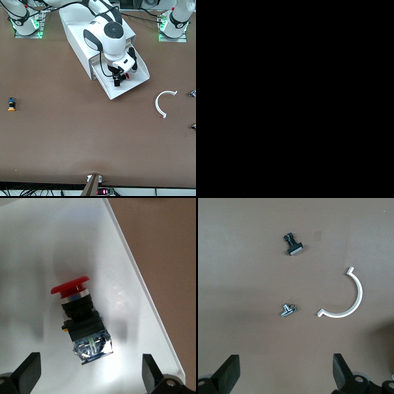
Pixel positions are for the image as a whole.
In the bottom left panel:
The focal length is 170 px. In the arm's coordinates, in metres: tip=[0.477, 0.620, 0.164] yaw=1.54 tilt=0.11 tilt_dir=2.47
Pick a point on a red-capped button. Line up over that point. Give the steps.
Red-capped button: pixel (82, 321)
Going straight down, the gripper lands at: (93, 357)
Offset right in the image ≈ -0.009 m
Offset up in the image ≈ 0.036 m
Image right, in the arm's axes = (cos(yaw), sin(yaw)) = (cos(1.54), sin(1.54)) = (0.031, 1.000)
Image up, in the arm's axes = (-sin(yaw), cos(yaw)) = (-1.000, 0.031)
Move = offset right · image right + offset up · image up = -0.009 · (0.031, 1.000) + 0.036 · (-1.000, 0.031) = (-0.036, -0.008) m
Target = tip + move = (0.477, 0.620) + (-0.036, -0.008) = (0.441, 0.612) m
Length of the move = √((-0.036)² + (-0.008)²) = 0.037 m
Lined up before moving (within 0.02 m)? 0.037 ≥ 0.02, so no
